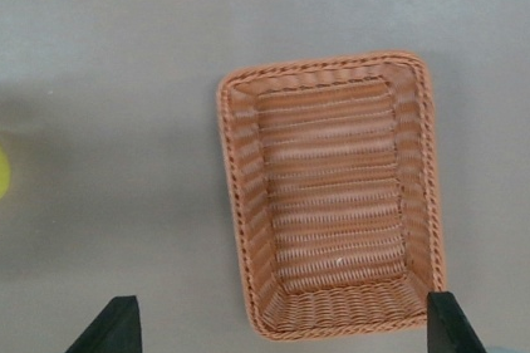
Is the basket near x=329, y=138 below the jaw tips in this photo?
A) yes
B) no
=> B)
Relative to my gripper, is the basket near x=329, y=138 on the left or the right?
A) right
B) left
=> A)
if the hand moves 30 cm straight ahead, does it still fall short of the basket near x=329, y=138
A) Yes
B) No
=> A)
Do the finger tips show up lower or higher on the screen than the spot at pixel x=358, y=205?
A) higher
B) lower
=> B)
